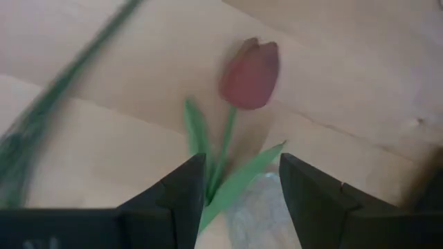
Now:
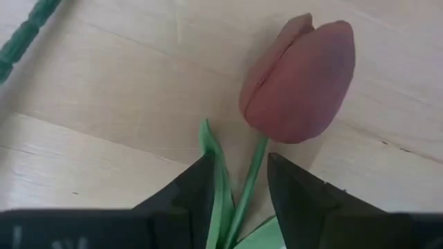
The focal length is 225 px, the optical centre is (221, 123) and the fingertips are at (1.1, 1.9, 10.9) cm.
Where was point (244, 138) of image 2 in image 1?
[219, 105]
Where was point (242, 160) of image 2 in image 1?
[219, 121]
